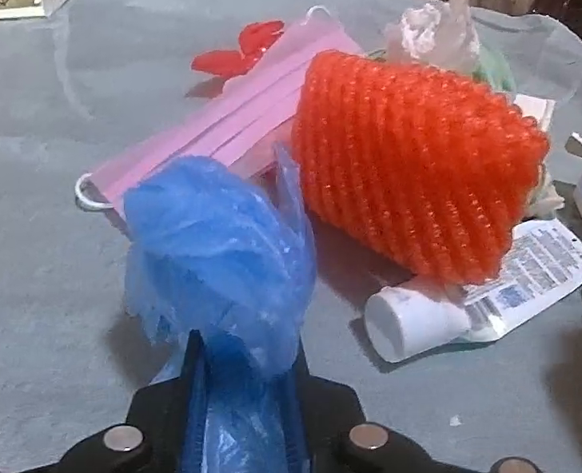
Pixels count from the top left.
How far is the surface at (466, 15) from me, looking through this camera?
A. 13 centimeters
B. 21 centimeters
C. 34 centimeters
B.
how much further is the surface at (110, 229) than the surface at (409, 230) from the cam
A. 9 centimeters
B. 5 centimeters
B.
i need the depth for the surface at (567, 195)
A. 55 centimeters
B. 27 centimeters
B.
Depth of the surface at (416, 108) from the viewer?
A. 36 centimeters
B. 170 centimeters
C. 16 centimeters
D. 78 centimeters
C.
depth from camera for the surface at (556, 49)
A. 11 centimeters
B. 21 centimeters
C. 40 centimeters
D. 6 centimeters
C.
